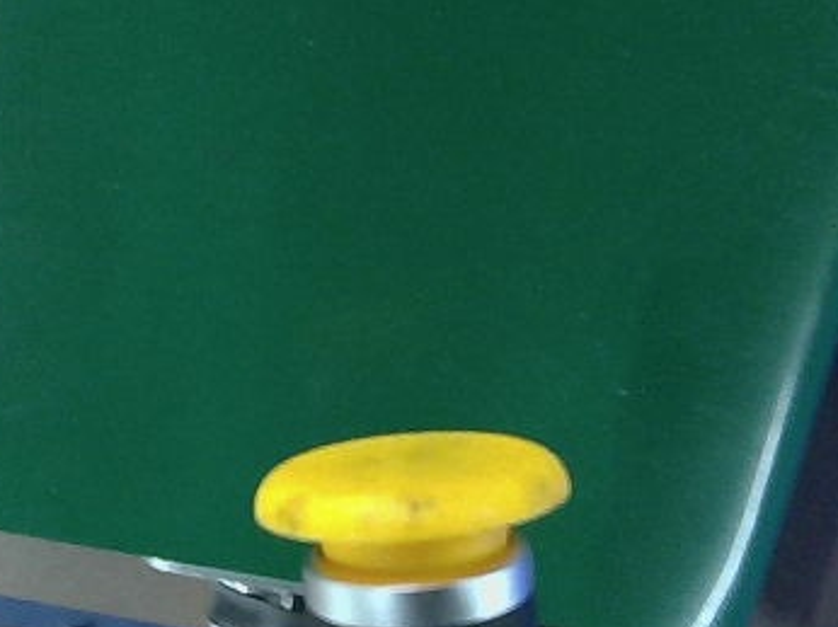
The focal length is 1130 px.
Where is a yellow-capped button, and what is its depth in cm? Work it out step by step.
Location: (403, 507)
Edges: (255, 513), (565, 498)
Apparent size = sqrt((565 - 255)^2 + (513 - 498)^2) = 310 px
Physical size ≈ 4.3 cm
Depth = focal length * physical size / apparent size = 1130 * 4.3 / 310 = 15.7 cm
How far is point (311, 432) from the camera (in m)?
0.23
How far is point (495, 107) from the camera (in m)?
0.22
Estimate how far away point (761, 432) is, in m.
0.24
